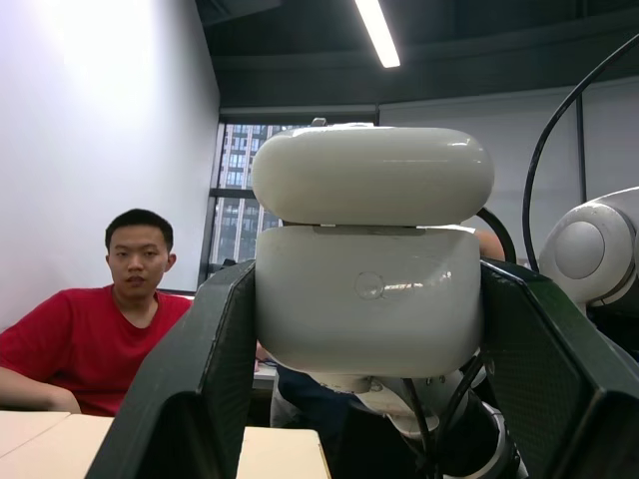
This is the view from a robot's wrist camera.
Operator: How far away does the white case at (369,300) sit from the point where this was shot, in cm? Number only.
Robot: 8.5
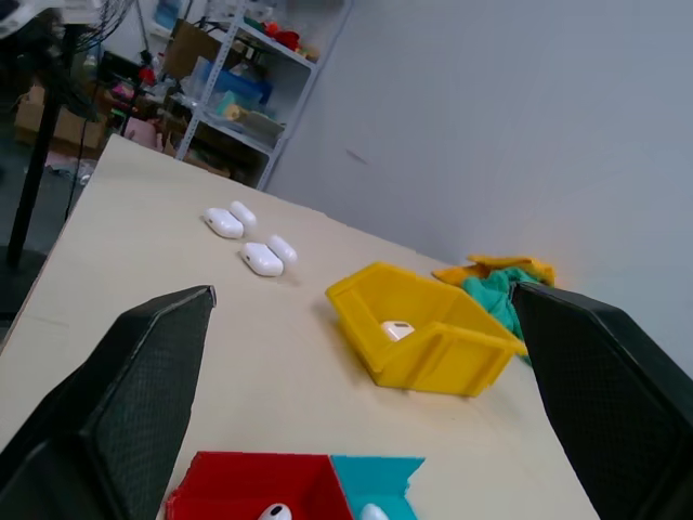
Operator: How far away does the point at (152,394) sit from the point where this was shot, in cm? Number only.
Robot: 6.7
